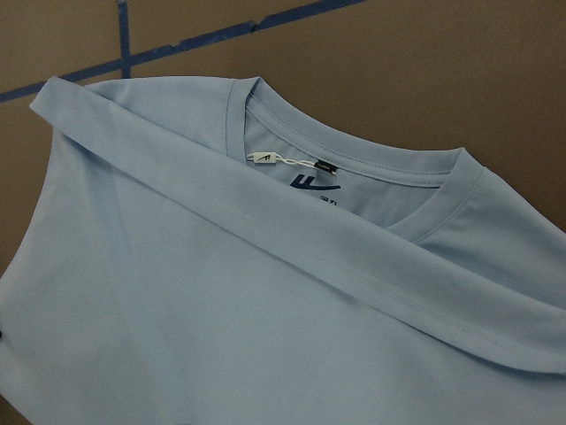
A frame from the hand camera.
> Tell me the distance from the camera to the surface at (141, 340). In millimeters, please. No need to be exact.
approximately 335 millimetres
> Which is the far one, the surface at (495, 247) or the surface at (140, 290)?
the surface at (140, 290)
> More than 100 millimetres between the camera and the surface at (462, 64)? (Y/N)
Y
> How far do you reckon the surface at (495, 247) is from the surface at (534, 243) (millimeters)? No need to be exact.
approximately 22 millimetres
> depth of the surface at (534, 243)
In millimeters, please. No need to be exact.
approximately 252 millimetres
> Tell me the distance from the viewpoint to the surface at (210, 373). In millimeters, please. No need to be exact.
approximately 313 millimetres
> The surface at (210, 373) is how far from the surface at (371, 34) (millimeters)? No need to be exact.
approximately 278 millimetres
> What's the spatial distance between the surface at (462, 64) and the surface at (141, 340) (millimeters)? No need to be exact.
approximately 319 millimetres
